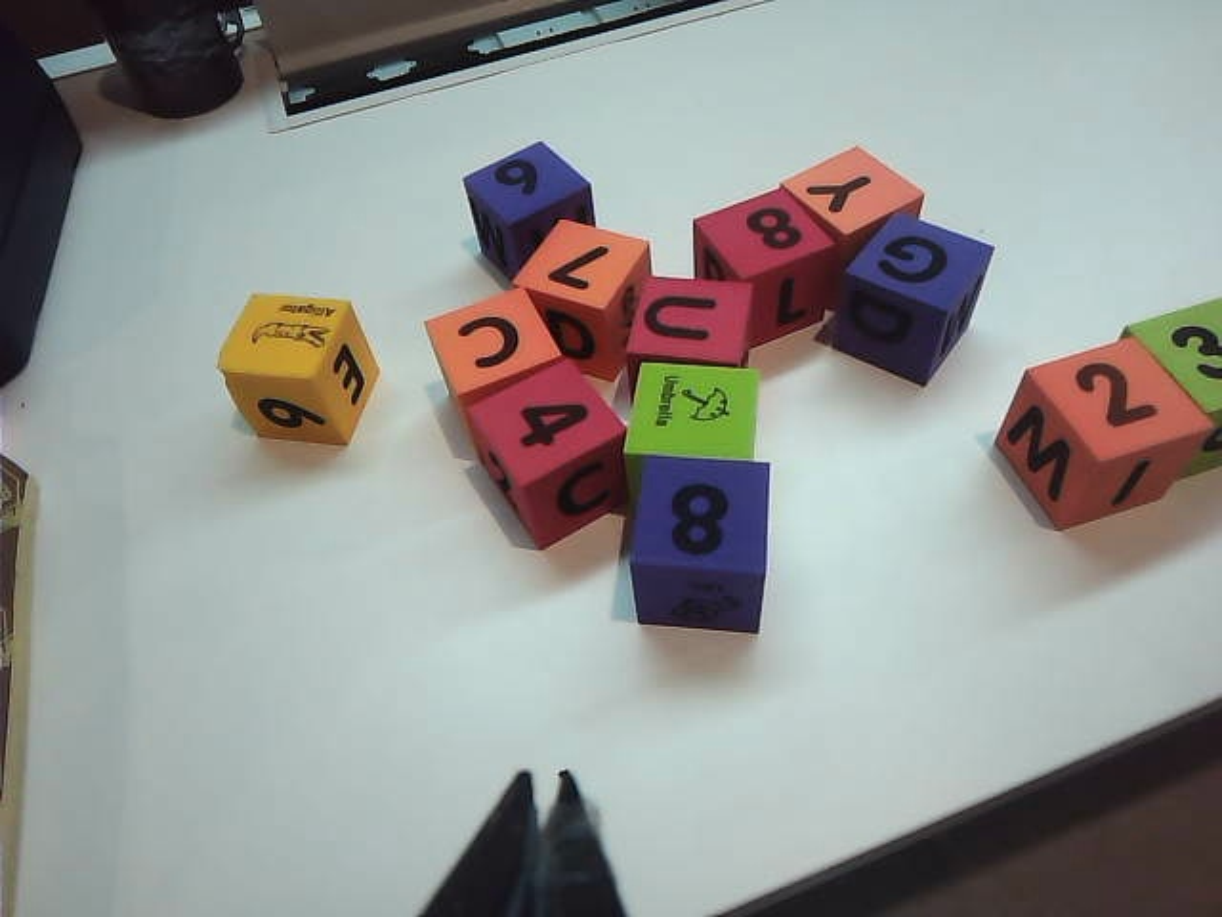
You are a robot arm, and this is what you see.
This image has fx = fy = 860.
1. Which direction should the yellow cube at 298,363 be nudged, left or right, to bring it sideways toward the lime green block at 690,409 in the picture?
Right.
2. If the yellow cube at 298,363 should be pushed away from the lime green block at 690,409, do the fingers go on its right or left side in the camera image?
Right.
